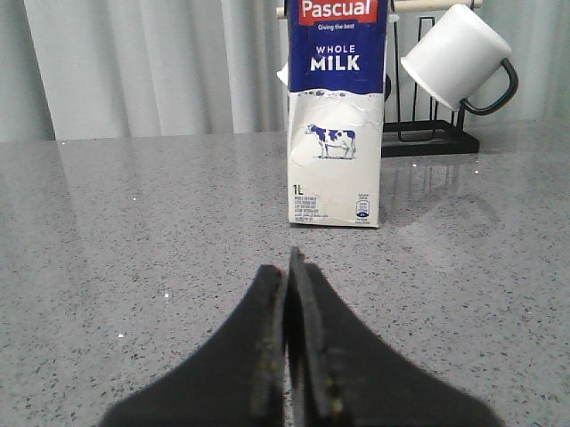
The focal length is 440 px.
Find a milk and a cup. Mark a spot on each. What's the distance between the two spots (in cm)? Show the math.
Milk: at (337, 36), depth ≈ 31.3 cm
Cup: at (460, 52), depth ≈ 47.6 cm
Difference in the image plane ≈ 15.6 cm
Depth difference = 47.6 − 31.3 = 16.3 cm
Total distance = √(difference in the image plane² + depth difference²) = √(15.6² + 16.3²) = 22.6 cm
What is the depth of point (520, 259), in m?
0.312
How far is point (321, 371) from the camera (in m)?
0.065
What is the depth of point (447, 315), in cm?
25.8
